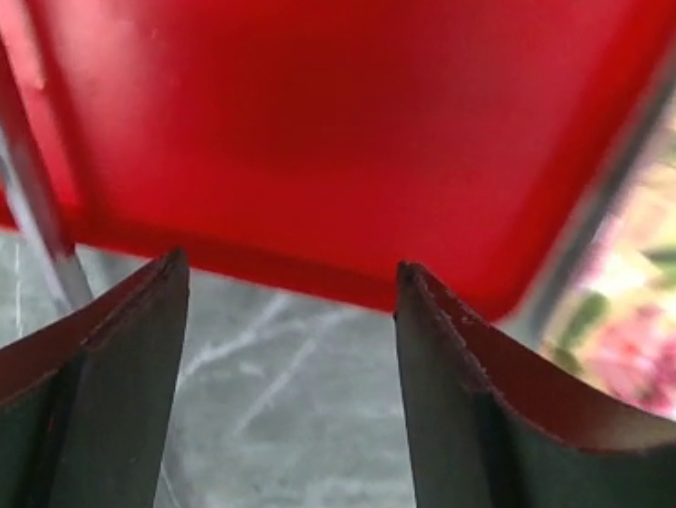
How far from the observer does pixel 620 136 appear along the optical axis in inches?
8.24

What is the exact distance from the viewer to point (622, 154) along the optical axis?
212 mm

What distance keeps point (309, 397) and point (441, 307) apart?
0.150 meters

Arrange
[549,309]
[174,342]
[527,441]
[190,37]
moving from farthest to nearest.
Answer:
[549,309] > [190,37] > [174,342] > [527,441]

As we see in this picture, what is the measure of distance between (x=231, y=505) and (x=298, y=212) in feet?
0.436

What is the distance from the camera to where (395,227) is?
0.718 ft

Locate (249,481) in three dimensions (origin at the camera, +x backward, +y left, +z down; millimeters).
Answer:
(-276, 33, 85)

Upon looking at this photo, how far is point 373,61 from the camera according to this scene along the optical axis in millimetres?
187

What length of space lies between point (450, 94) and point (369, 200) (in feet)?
0.128

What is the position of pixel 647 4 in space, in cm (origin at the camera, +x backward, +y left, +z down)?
(-19.0, -8.4, -6.8)

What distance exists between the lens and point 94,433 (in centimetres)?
9.3

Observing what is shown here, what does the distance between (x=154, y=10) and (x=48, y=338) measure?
0.335 feet

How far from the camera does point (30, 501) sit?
0.242 feet

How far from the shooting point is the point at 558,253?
23.0cm

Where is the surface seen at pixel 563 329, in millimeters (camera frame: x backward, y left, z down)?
(-252, -78, 26)

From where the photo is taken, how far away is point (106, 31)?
0.171 meters

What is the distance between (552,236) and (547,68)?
56mm

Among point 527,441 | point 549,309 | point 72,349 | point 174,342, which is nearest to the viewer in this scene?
point 527,441

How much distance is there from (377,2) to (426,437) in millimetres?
115

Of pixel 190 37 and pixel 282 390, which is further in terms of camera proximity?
pixel 282 390

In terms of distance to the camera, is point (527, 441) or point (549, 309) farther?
point (549, 309)

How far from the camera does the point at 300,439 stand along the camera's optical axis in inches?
10.53

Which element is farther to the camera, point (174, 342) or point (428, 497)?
point (174, 342)
